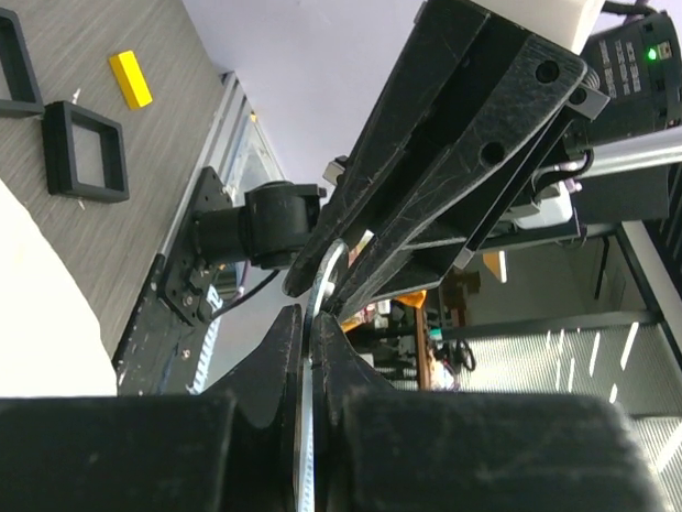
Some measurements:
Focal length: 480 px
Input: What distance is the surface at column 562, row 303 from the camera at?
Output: roughly 175 inches
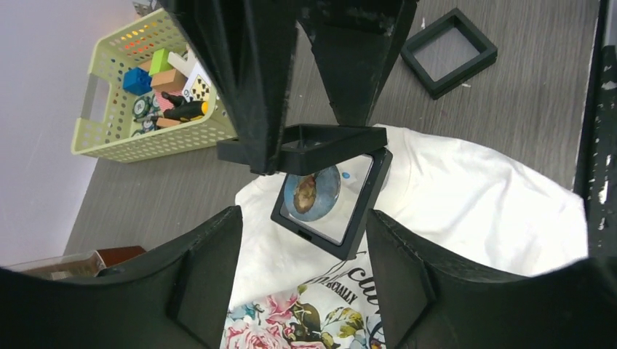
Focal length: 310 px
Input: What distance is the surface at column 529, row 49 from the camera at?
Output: roughly 12 inches
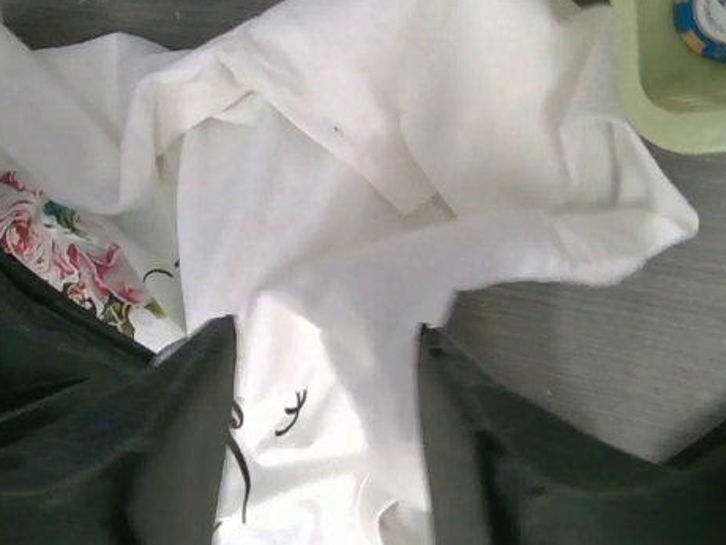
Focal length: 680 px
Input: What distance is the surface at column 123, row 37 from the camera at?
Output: roughly 12 inches
